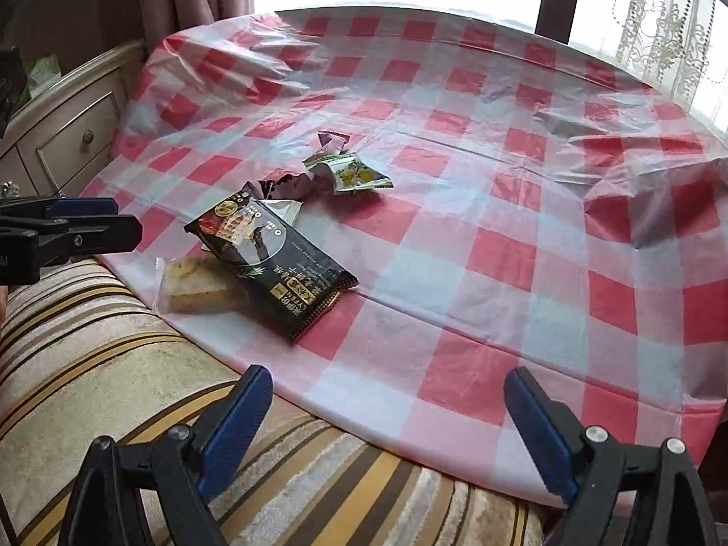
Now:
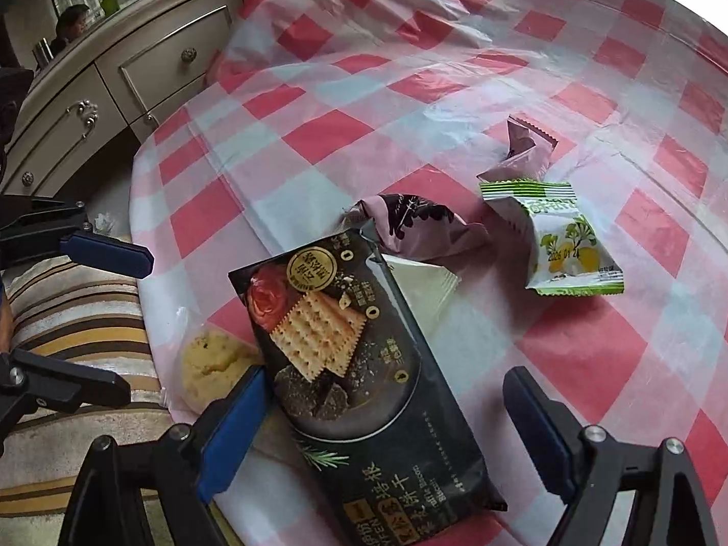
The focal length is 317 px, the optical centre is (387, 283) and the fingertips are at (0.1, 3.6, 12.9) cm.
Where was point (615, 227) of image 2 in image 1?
[390, 166]
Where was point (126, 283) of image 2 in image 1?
[105, 273]
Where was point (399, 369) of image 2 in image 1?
[276, 230]
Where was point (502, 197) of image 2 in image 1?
[315, 164]
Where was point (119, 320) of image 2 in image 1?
[111, 286]
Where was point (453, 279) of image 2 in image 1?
[298, 204]
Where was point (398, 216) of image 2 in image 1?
[267, 189]
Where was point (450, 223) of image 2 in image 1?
[292, 180]
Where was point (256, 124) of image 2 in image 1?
[164, 175]
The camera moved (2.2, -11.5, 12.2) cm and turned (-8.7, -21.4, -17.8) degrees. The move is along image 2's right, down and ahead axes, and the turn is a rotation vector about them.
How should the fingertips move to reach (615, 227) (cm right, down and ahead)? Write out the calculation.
In image 1: (390, 166)
Lens distortion: significant, but it mostly cancels in the depth
Without the rotation = (390, 166) rotated by (8.7, 21.4, 17.8) degrees = (571, 120)
Disparity in y = 120 − 227 = -107 px
Pixels from centre = 120 − 283 = -163 px
Depth = (focal length × move down − pixels from centre × move ahead) ÷ disparity = (317 × (-11.5) − (-163) × 12.2) ÷ (-107) = (-3645.5 − (-1988.6)) ÷ (-107) = -1656.9 ÷ (-107) = 15.5 cm
Right of the camera ≈ 14.0 cm
Down from the camera ≈ -3.5 cm
Offset = (right, down, depth) − fingertips = (14.0, -3.5, 15.5) − (0.1, 3.6, 12.9) = (13.9, -7.1, 2.6) cm
If I closed now, would that point be between the fingertips? no
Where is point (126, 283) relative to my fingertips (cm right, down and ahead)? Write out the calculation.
In image 1: (105, 273)
Lens distortion: too large to triangulate
Depth ≈ 15.8 cm
Right of the camera ≈ -17.6 cm
Down from the camera ≈ 0.0 cm
Offset = (right, down, depth) − fingertips = (-17.6, 0.0, 15.8) − (0.1, 3.6, 12.9) = (-17.7, -3.6, 2.9) cm
If I closed now, would that point be between the fingertips? no
